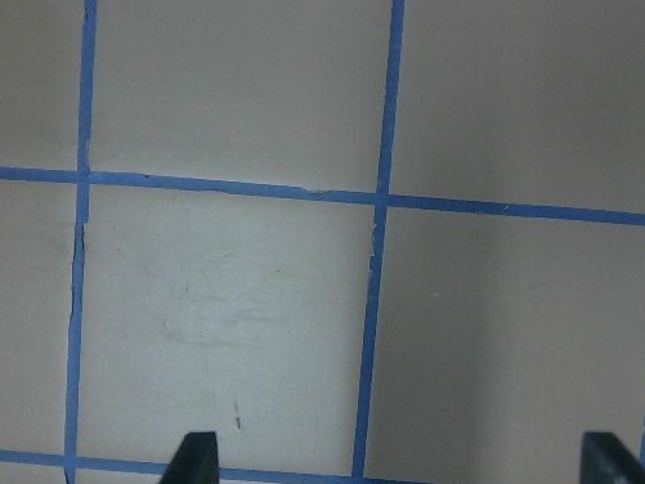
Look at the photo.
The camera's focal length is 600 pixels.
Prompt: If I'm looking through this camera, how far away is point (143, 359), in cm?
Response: 49.8

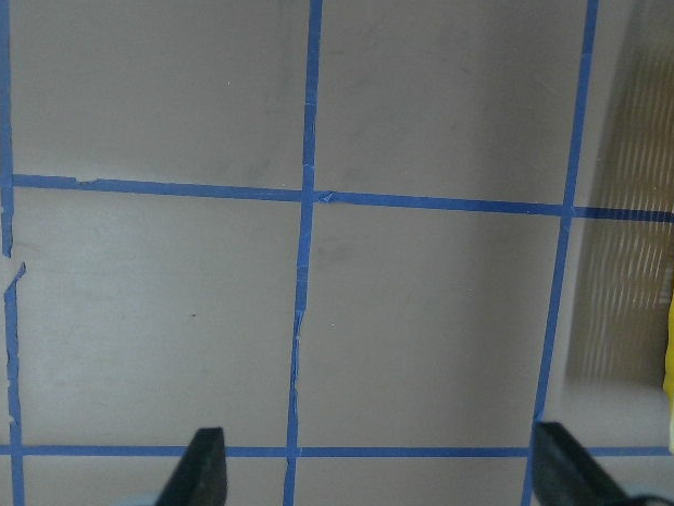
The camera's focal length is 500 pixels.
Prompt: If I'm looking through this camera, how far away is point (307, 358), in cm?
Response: 46.0

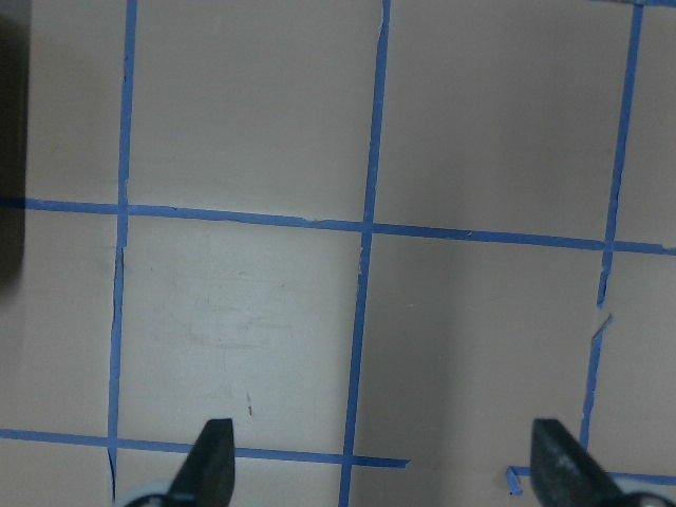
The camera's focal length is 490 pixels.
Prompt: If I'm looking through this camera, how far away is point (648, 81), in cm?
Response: 47.2

